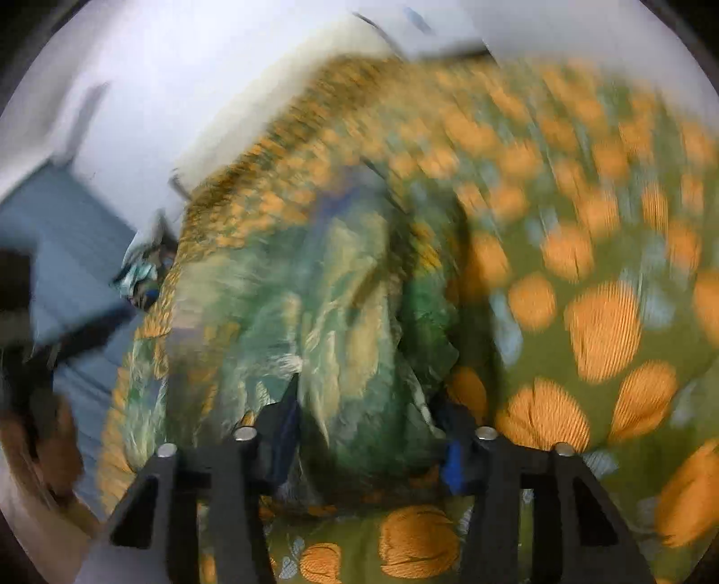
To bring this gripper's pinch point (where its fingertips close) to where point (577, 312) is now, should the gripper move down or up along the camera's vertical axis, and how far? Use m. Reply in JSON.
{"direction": "up", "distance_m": 0.034}

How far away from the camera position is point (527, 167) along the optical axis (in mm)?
195

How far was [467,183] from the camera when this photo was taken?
0.768 ft

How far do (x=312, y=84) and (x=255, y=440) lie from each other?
1561mm

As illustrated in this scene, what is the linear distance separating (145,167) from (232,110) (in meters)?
0.952

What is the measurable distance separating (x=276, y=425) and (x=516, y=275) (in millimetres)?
158

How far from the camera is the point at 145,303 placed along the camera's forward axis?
64.47 inches

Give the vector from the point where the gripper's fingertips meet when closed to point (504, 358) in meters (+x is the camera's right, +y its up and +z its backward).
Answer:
(0.076, 0.009, -0.003)

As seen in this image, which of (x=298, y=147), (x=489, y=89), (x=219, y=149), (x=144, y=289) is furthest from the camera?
(x=144, y=289)

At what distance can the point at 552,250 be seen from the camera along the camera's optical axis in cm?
14.5

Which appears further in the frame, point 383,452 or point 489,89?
point 489,89

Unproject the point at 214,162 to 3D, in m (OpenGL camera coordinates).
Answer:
(-0.938, 0.926, -1.390)

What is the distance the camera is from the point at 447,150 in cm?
29.0

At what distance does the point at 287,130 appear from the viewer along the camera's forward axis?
1.036m

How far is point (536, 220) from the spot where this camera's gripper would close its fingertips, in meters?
0.167

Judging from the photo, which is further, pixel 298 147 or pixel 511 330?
pixel 298 147

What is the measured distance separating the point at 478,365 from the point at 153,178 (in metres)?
2.441

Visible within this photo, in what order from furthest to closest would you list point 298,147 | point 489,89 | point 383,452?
point 298,147
point 489,89
point 383,452

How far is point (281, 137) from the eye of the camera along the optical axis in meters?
1.039

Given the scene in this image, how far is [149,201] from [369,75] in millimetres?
1961

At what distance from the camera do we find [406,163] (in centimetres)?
33.3

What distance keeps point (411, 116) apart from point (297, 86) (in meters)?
1.150

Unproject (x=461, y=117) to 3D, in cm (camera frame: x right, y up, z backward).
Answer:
(15.1, 28.9, -32.4)

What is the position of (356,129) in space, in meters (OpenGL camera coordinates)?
(-0.014, 0.502, -0.656)

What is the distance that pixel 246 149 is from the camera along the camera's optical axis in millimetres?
1325

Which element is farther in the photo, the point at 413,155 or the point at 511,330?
the point at 413,155

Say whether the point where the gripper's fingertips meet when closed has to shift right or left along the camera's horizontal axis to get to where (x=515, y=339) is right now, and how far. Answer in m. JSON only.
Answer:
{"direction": "right", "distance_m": 0.084}
